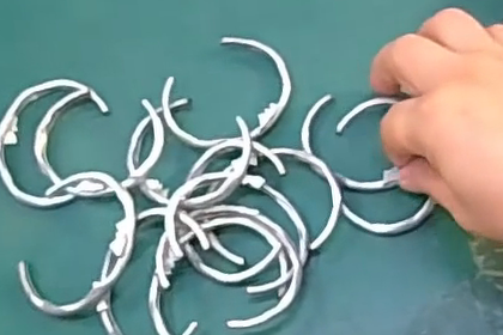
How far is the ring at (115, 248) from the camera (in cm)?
34.8
